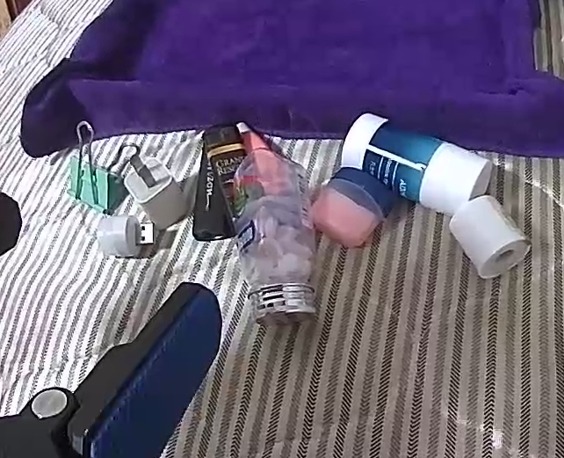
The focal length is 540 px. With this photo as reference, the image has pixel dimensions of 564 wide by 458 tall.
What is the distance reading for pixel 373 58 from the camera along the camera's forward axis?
352 mm

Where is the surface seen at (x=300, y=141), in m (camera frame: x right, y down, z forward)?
(0.011, -0.053, 0.330)

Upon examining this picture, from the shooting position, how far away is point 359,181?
0.28 m

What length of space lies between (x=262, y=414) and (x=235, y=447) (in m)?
0.02

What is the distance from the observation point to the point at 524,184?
0.28m

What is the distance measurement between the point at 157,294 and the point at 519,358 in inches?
7.48

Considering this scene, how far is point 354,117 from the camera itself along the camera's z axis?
302 mm

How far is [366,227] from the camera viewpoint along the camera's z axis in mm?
275

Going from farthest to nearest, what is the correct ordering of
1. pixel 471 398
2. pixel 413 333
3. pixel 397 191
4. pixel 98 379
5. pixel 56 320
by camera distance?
1. pixel 56 320
2. pixel 397 191
3. pixel 413 333
4. pixel 471 398
5. pixel 98 379

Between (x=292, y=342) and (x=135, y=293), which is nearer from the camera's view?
(x=292, y=342)

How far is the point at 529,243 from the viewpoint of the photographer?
0.795ft

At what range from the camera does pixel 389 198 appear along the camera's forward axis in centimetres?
27.9

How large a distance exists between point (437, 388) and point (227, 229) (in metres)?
0.14

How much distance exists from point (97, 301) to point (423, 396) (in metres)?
0.18

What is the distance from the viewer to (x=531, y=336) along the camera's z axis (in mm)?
232

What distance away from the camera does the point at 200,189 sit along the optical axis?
317 millimetres

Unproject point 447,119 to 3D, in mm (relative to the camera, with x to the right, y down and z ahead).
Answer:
(90, -59, 282)

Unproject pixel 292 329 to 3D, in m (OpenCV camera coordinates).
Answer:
(0.003, 0.049, 0.266)

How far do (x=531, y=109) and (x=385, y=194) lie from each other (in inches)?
3.59

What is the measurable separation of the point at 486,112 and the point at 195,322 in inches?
8.64

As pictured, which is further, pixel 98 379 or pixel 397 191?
pixel 397 191

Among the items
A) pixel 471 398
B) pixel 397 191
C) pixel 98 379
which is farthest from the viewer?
pixel 397 191

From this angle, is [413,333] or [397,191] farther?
[397,191]
